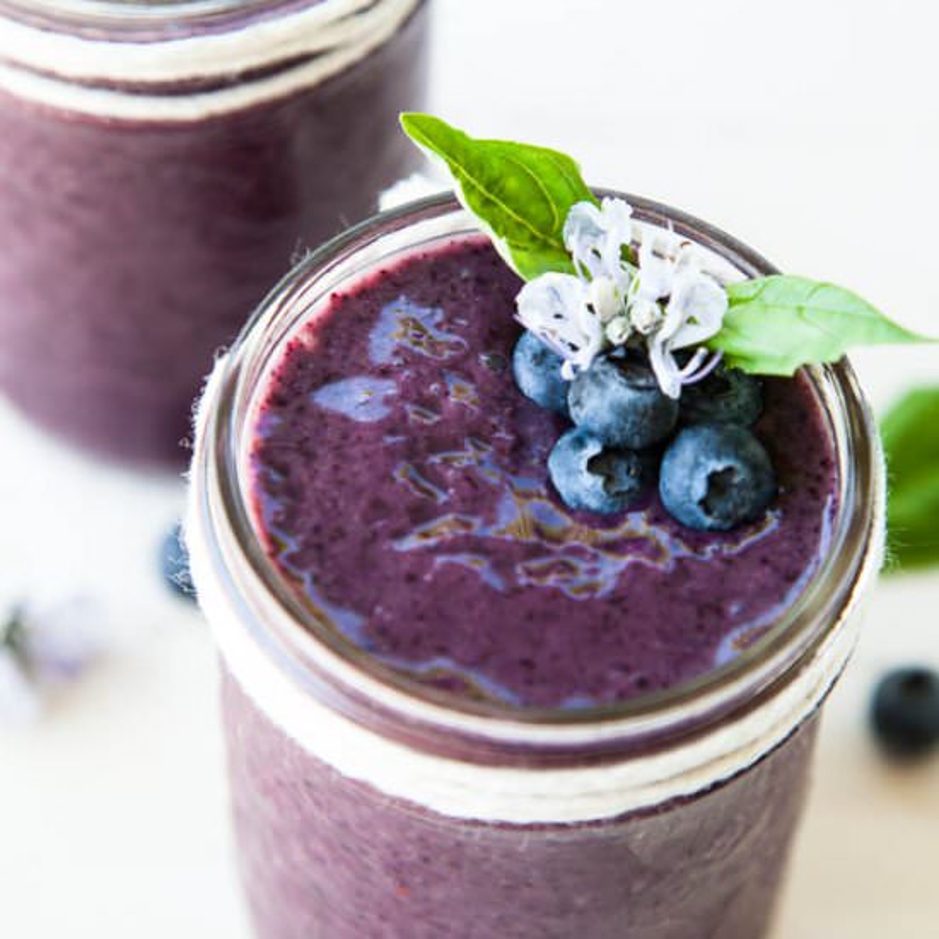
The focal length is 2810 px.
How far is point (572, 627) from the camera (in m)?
0.302
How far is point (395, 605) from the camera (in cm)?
30.4
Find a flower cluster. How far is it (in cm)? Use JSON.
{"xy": [627, 297], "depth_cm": 31.2}
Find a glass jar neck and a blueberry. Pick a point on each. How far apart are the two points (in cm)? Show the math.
Glass jar neck: at (482, 724), depth ≈ 29.6 cm
Blueberry: at (716, 477), depth ≈ 30.7 cm
Offset across the image ≈ 3.7 cm
Depth offset = 30.7 - 29.6 = 1.1 cm
Total distance = √(offset across the image² + depth offset²) = √(3.7² + 1.1²) = 3.9 cm
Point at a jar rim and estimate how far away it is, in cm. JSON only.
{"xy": [608, 716], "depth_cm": 29.4}
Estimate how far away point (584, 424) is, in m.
0.310
